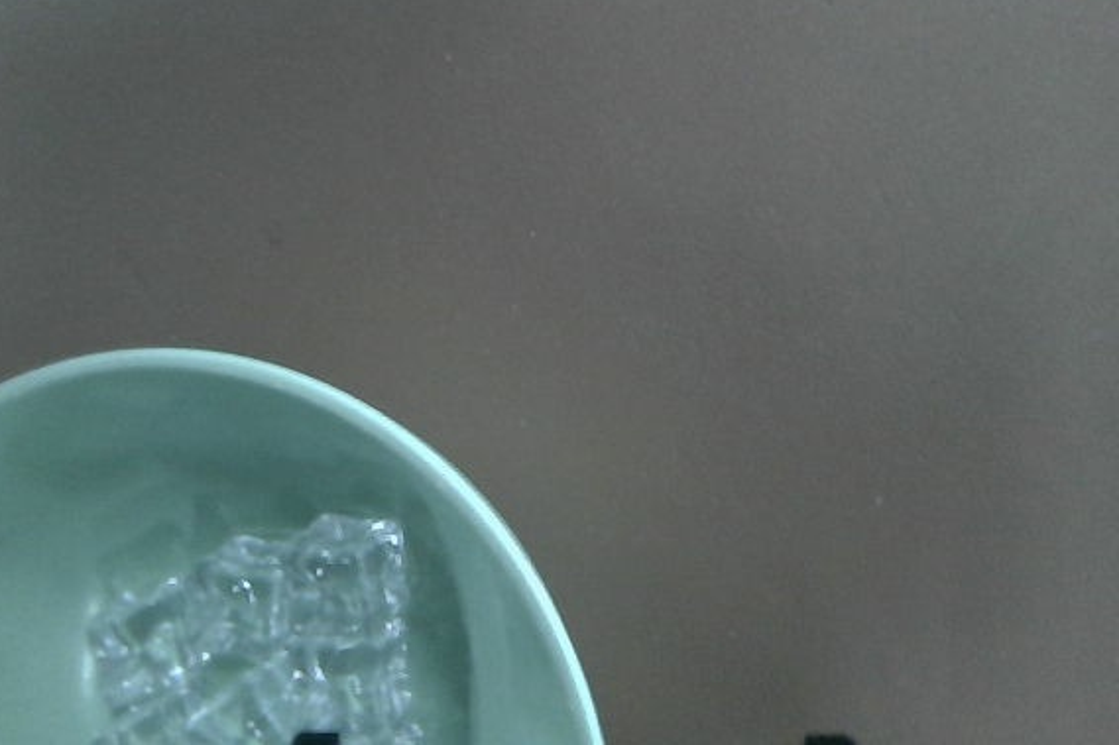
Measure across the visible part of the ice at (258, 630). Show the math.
Physical span ≈ 6.5 cm
Edge pixels: (89, 630), (406, 630)
Span in the image = 406 - 89 = 317 px
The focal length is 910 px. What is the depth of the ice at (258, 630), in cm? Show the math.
Distance from the camera = focal length · physical span / span in the image = 910 · 6.5 / 317 = 18.7 cm
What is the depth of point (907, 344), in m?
0.175
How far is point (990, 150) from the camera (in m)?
0.176
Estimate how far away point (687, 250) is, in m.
0.184
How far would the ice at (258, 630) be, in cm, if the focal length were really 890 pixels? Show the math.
Distance from the camera = focal length · physical span / span in the image = 890 · 6.5 / 317 = 18.2 cm
